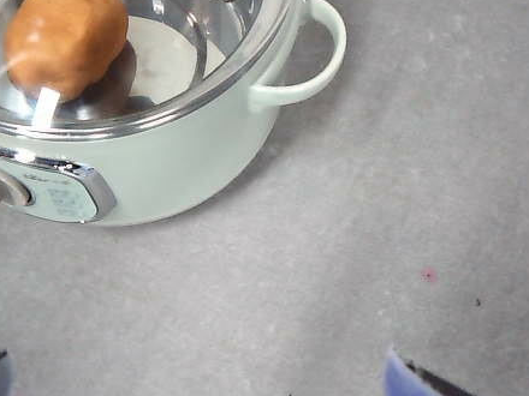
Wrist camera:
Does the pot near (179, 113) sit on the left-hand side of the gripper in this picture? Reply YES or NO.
YES
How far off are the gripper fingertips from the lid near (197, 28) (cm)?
34.7 centimetres
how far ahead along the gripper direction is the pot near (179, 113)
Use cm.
16.7 centimetres
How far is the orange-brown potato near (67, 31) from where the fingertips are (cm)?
26.0 centimetres
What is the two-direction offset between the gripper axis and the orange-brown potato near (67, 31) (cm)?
left by 8.2 centimetres, then up by 8.3 centimetres
